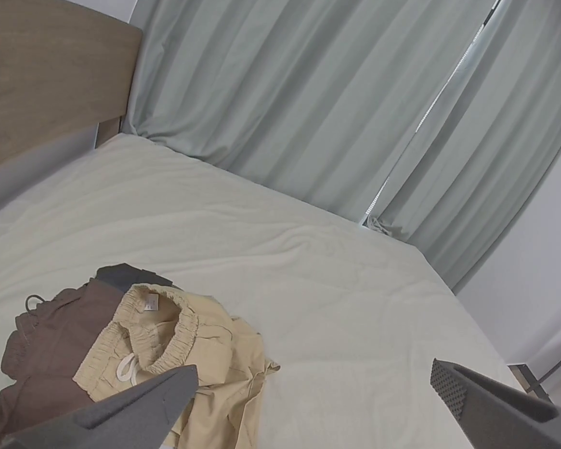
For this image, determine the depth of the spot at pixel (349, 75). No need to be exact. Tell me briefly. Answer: 108 cm from the camera.
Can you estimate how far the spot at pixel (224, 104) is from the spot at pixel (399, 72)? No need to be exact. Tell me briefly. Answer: About 88 cm, straight-line.
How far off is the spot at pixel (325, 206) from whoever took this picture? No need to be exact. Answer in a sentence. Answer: The spot at pixel (325, 206) sits about 146 cm away.
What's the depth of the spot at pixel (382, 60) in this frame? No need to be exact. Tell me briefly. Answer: Around 105 cm.
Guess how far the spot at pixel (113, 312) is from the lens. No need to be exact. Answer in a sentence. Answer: I'd say 34 cm.
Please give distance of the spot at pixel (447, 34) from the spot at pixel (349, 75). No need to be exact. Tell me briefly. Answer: About 64 cm, straight-line.
